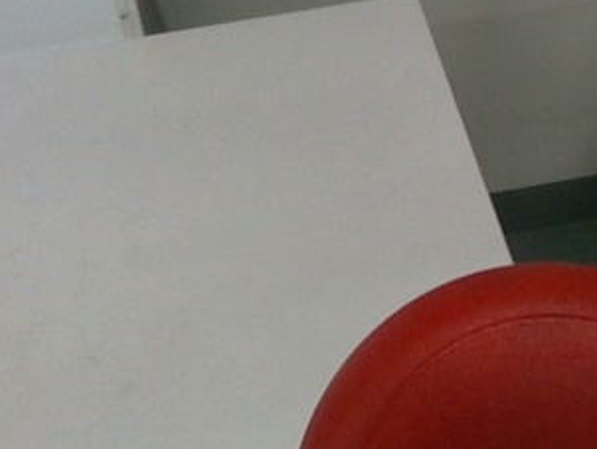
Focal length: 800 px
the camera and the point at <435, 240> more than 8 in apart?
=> Yes
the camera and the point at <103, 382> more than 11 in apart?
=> Yes
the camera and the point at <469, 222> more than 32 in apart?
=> No
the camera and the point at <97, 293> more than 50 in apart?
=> No
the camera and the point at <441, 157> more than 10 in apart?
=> Yes
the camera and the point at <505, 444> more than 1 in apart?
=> Yes
